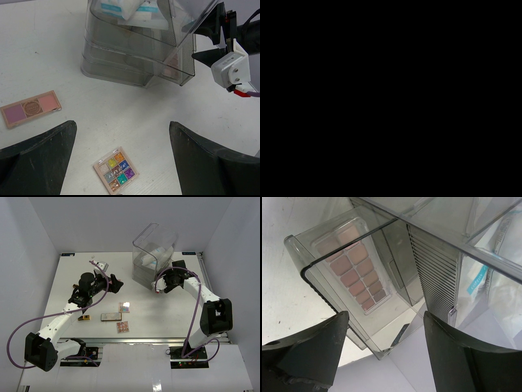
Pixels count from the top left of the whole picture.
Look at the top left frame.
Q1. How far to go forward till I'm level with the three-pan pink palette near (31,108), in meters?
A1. Around 0.134m forward.

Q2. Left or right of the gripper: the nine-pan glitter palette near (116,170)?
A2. I'd say left.

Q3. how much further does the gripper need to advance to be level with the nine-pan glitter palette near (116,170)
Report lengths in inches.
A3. Roughly 1.5in.

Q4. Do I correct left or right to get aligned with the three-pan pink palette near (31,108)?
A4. I'd say left.

